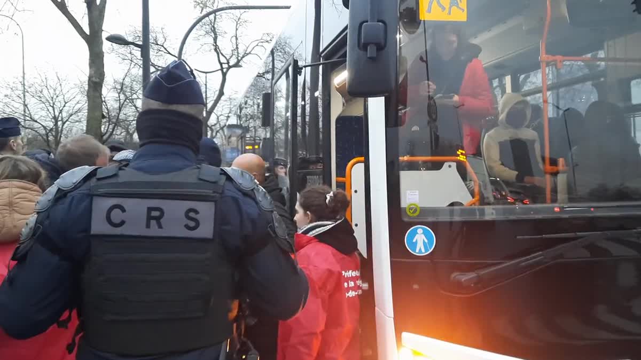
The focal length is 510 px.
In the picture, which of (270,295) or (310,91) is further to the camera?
(310,91)

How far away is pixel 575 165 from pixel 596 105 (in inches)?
12.9

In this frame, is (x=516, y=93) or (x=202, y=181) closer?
(x=202, y=181)

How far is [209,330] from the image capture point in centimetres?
193

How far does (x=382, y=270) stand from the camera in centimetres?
254

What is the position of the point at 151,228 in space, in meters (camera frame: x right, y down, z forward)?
(-0.62, 0.18, 1.85)

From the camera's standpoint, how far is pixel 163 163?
197 cm

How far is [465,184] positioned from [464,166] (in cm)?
9

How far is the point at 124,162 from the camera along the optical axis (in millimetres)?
2066

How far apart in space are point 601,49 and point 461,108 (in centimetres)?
76

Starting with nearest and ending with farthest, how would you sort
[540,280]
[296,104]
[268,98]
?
[540,280] < [296,104] < [268,98]

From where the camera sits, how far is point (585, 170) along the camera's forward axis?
8.04 ft

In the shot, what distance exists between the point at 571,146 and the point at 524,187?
304mm

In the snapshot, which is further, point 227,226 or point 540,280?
point 540,280

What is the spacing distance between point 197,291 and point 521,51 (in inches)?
76.1

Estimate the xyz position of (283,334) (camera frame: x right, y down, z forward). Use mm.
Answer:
(-198, 823, 2711)

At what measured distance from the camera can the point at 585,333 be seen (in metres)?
2.37

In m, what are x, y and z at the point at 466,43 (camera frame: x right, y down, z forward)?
(0.73, -0.68, 2.55)

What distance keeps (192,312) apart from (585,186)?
1.89 metres

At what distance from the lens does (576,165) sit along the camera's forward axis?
8.04ft

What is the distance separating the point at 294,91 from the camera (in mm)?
3719

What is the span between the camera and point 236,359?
2.18m

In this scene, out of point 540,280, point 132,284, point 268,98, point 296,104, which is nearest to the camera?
point 132,284
